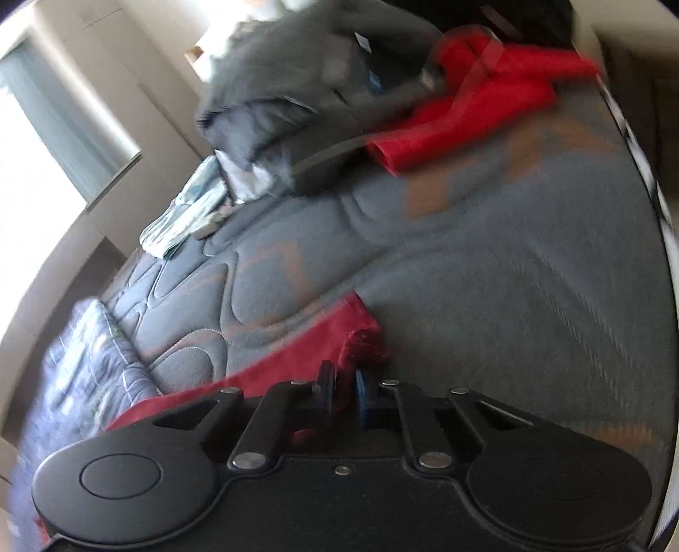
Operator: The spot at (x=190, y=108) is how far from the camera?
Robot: 156.4 cm
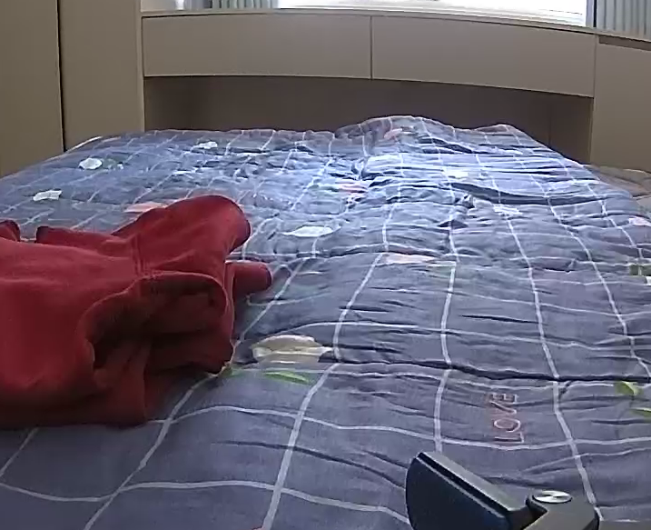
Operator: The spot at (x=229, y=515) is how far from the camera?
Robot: 23.4 cm
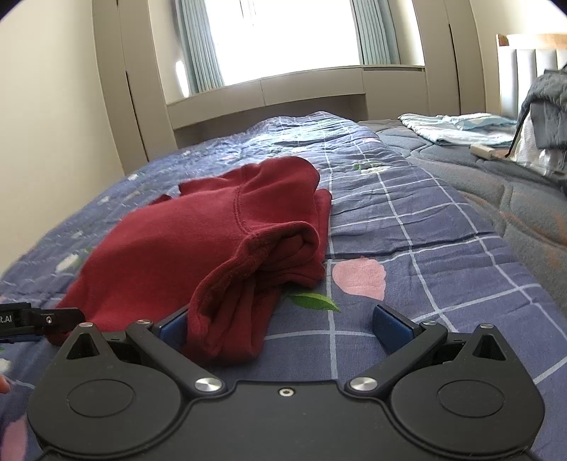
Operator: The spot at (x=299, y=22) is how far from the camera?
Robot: 160.4 cm
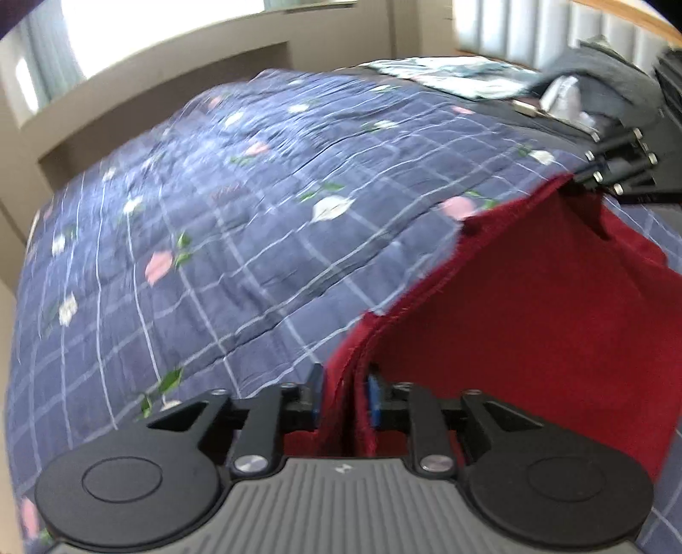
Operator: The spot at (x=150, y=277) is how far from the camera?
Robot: 31.0 cm
